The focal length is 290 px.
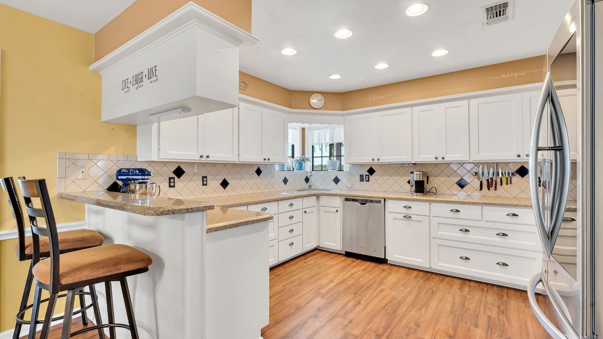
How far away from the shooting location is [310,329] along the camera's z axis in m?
2.14

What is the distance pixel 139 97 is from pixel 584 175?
2362 mm

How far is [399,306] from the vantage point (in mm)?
2482

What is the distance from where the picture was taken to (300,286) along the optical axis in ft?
9.50

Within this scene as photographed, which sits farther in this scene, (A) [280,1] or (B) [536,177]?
(A) [280,1]

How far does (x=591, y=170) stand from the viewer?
0.73 m

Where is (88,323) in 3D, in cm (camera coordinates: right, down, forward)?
(-166, 120, 224)

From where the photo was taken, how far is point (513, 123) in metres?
3.14

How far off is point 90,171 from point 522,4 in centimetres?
362

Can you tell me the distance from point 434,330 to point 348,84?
10.2 feet

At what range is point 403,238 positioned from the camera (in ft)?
11.4

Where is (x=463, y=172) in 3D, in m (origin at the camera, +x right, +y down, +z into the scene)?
(2.06, 0.04, 3.67)

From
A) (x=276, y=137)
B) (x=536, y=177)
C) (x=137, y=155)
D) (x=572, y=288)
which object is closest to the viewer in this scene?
(x=572, y=288)

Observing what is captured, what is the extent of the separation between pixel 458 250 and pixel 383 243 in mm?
829

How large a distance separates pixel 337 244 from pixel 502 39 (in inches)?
116

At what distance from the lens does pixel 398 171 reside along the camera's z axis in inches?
163

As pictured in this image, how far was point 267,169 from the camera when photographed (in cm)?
421

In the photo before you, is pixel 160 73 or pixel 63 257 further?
pixel 160 73

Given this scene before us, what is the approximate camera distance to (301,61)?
3.21 m

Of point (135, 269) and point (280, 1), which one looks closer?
point (135, 269)

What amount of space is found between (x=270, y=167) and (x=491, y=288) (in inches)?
118

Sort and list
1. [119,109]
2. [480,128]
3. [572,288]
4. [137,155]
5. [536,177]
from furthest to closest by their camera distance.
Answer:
[480,128]
[137,155]
[119,109]
[536,177]
[572,288]

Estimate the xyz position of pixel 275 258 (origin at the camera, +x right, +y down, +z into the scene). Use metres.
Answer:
(-0.30, 1.05, 3.39)
